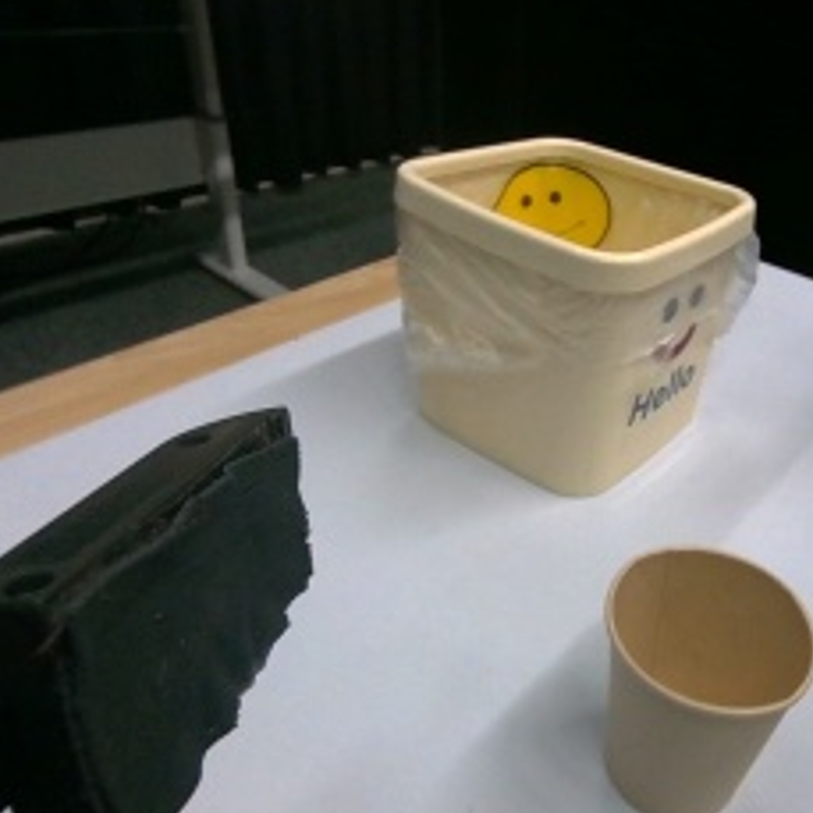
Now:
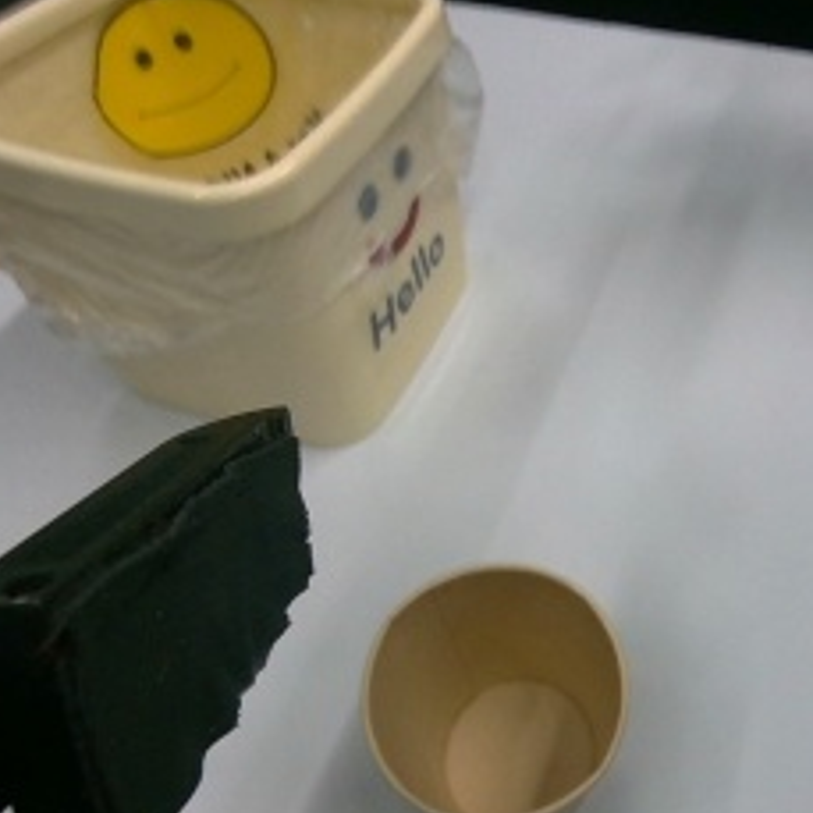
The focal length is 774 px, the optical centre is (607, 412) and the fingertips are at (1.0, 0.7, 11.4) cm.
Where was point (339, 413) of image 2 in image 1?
[585, 467]
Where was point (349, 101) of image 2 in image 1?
[684, 237]
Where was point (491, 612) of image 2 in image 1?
[698, 603]
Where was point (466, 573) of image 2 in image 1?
[697, 549]
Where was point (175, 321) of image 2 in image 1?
[510, 350]
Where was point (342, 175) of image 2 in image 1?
[666, 280]
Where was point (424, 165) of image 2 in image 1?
[710, 302]
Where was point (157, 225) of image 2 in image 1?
[542, 270]
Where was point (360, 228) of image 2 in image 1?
[660, 325]
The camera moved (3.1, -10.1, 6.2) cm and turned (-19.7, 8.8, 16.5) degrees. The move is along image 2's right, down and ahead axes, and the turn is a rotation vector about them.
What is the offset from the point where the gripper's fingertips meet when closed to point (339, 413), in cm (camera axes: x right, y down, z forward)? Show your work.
Match in image 1: (585, 467)
Lens distortion: small
With the camera's turn undone = (585, 467) rotated by (19.7, -8.8, -16.5) degrees = (440, 220)
Disparity in y = 220 - 413 = -193 px
Pixels from centre = 220 - 412 = -192 px
Depth = (focal length · move down - pixels from centre · move ahead) / disparity = (774 · (-10.1) - (-192) · 6.2) / (-193) = (-7817.4 - (-1190.4)) / (-193) = -6627 / (-193) = 34.3 cm
Right of the camera = (x - centre x) · depth / focal length = (339 - 607) · 34.3 / 774 = -11.9 cm
Down from the camera = (y - centre y) · depth / focal length = (413 - 412) · 34.3 / 774 = 0.0 cm
From the fingertips = (right, down, depth) - fingertips = (-11.9, 0.0, 34.3) - (1.0, 0.7, 11.4) = (-12.9, -0.7, 22.9) cm
Between the fingers? no
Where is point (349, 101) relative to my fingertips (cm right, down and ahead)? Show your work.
Match in image 1: (684, 237)
Lens distortion: small
With the camera's turn undone = (684, 237) rotated by (19.7, -8.8, -16.5) degrees = (464, -77)
Disparity in y = -77 - 101 = -178 px
Pixels from centre = -77 - 412 = -489 px
Depth = (focal length · move down - pixels from centre · move ahead) / disparity = (774 · (-10.1) - (-489) · 6.2) / (-178) = (-7817.4 - (-3031.8)) / (-178) = -4785.6 / (-178) = 26.9 cm
Right of the camera = (x - centre x) · depth / focal length = (349 - 607) · 26.9 / 774 = -9.0 cm
Down from the camera = (y - centre y) · depth / focal length = (101 - 412) · 26.9 / 774 = -10.8 cm
From the fingertips = (right, down, depth) - fingertips = (-9.0, -10.8, 26.9) - (1.0, 0.7, 11.4) = (-10.0, -11.5, 15.5) cm
Between the fingers? no
